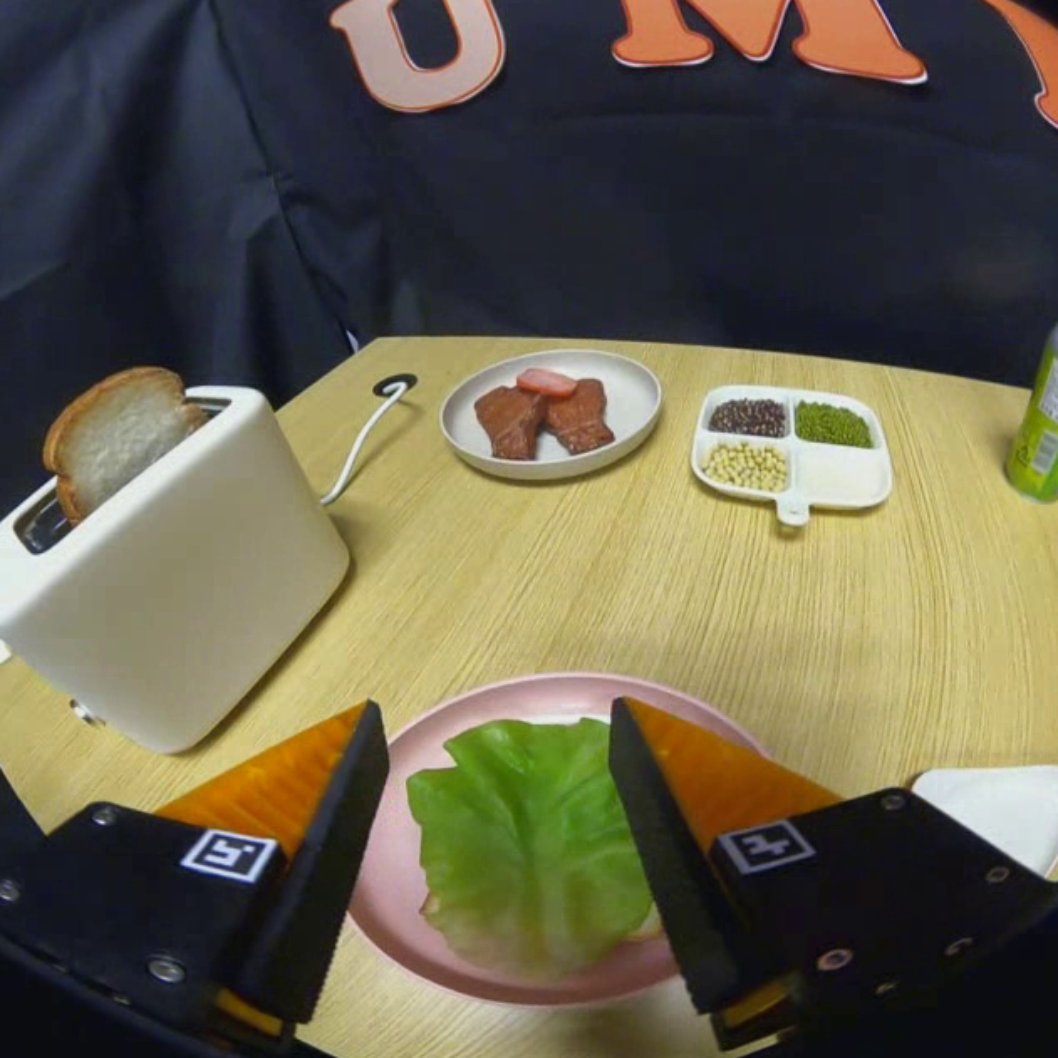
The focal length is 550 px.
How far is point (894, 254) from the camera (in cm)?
45.6
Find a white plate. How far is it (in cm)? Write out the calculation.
Location: (634, 386)
Edge pixels: (441, 428), (659, 401)
Span in the image = √((659 − 441)² + (428 − 401)²) = 220 px
Actual span ≈ 20.7 cm
Depth = focal length × actual span ÷ span in the image = 550 × 20.7 ÷ 220 = 51.8 cm
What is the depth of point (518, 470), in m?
0.429
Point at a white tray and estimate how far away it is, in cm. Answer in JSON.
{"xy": [835, 475], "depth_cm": 35.6}
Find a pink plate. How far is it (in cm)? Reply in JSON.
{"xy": [544, 696], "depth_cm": 26.0}
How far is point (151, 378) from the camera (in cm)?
24.3
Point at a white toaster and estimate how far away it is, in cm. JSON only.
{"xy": [156, 601], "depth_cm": 23.7}
